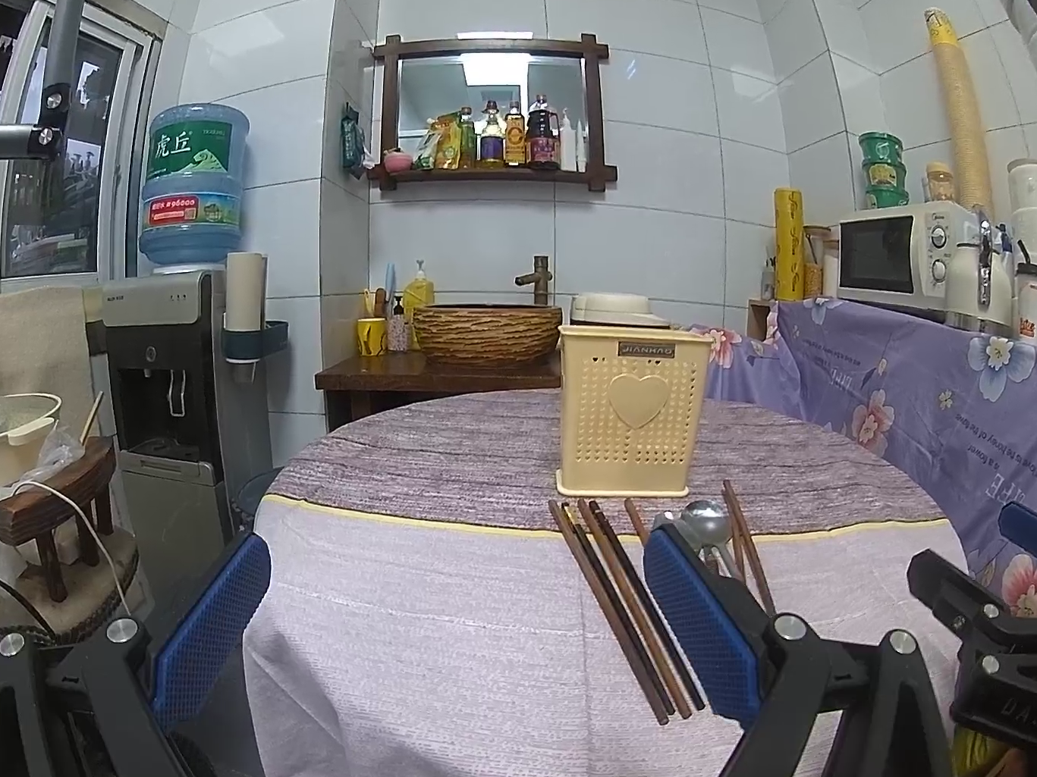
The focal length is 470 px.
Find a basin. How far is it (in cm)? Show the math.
Pixel: (487, 333)
Edge pixels: (487, 305), (487, 366)
Apparent span = 366 - 305 = 61 px
Actual span: about 14.2 cm
Depth = focal length * actual span / apparent span = 470 * 14.2 / 61 = 109.4 cm
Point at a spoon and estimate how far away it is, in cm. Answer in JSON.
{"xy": [707, 526], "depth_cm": 32.9}
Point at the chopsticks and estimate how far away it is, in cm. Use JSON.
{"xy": [617, 613], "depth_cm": 25.8}
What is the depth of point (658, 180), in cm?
130.3
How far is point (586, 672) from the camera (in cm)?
21.3
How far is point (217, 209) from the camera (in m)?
0.89
